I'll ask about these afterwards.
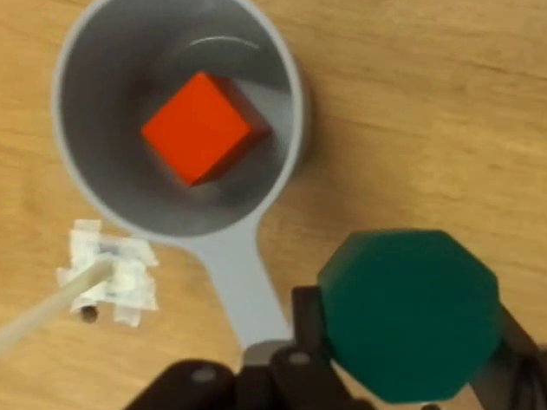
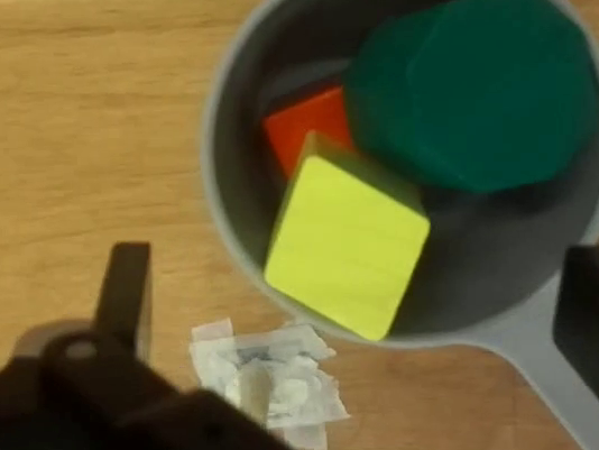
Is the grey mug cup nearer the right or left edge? right
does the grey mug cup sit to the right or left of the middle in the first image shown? left
